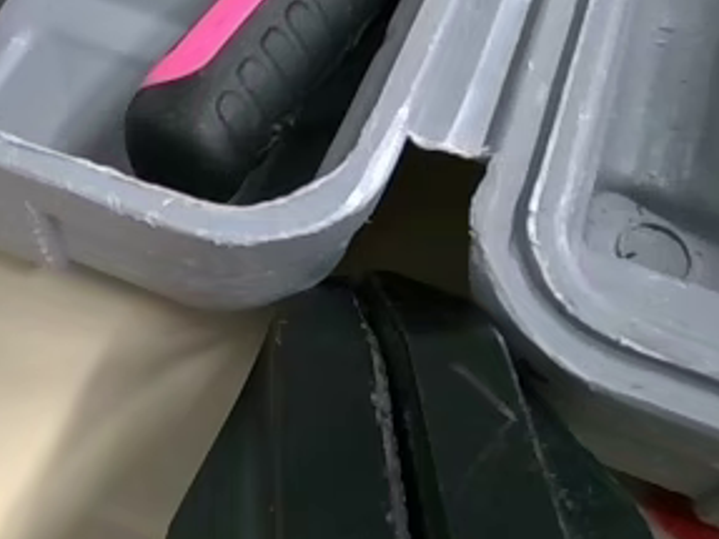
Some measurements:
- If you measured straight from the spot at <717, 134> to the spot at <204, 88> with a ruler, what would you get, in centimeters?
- around 5.7cm
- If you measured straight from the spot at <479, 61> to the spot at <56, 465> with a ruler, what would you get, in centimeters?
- around 5.4cm
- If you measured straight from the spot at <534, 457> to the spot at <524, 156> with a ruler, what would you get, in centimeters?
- around 2.9cm
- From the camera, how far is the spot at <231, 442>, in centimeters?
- around 7.2cm
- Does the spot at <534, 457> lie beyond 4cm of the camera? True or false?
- true
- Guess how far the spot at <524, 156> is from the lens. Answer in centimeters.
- around 8.6cm
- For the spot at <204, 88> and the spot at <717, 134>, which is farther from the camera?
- the spot at <717, 134>
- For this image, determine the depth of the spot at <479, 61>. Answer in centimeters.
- around 9.3cm
